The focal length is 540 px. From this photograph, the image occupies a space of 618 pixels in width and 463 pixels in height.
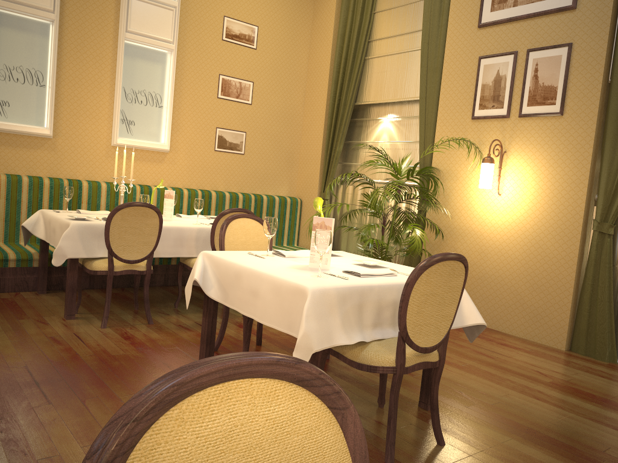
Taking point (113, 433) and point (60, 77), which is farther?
point (60, 77)

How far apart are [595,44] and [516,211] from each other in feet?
5.02

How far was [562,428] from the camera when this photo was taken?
9.61 feet

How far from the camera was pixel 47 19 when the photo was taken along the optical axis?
211 inches

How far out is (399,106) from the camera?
6426 mm

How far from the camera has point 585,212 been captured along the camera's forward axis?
177 inches

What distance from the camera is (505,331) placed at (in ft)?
16.5

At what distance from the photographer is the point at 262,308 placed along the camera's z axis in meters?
2.56

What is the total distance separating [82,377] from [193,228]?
6.02 ft

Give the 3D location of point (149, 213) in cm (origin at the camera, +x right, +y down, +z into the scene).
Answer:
(-120, -13, 403)

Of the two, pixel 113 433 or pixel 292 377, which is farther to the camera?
pixel 292 377

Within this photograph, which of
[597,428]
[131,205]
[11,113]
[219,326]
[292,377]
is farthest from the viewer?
[11,113]

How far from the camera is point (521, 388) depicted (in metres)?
3.52

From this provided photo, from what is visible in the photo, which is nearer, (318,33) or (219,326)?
(219,326)

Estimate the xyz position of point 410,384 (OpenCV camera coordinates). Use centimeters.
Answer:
(65, 97, 340)

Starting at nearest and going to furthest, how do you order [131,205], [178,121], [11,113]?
1. [131,205]
2. [11,113]
3. [178,121]

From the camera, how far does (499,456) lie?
2533 millimetres

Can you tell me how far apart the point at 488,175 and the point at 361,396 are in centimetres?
264

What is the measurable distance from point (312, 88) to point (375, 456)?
18.9 ft

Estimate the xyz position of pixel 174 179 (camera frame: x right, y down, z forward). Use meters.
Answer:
(-1.62, -0.62, 6.43)

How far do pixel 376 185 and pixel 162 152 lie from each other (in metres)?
2.62

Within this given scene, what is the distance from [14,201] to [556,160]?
16.7 ft

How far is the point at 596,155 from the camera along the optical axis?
4500mm
